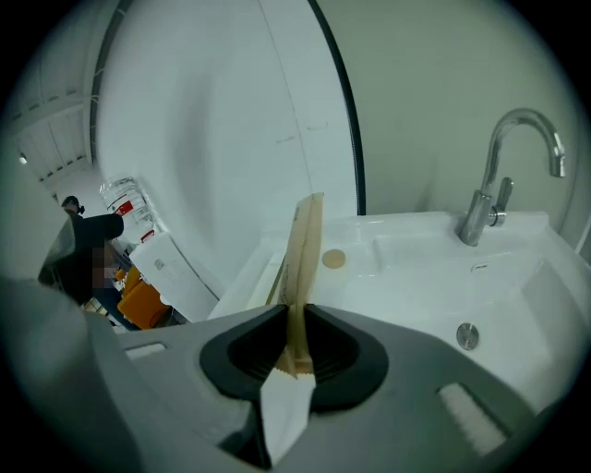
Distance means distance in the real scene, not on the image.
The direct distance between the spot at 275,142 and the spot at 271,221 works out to 7.9 inches.
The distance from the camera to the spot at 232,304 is 8.8 inches.
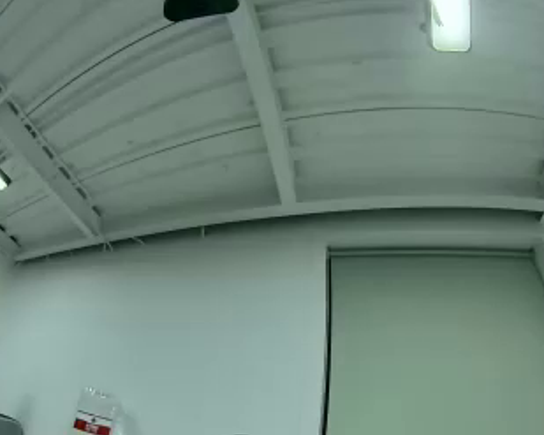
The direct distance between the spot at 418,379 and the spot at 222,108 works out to 74.5 inches.
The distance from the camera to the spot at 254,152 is 72.7 inches.
